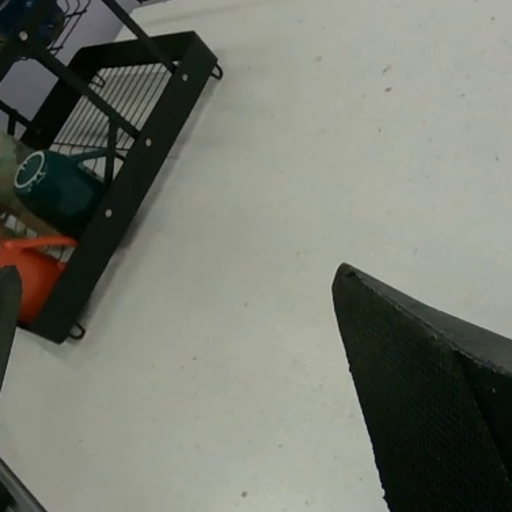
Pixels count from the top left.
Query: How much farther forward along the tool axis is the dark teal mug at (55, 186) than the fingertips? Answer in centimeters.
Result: 29 cm
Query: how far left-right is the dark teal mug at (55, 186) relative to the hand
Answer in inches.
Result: left by 5 in
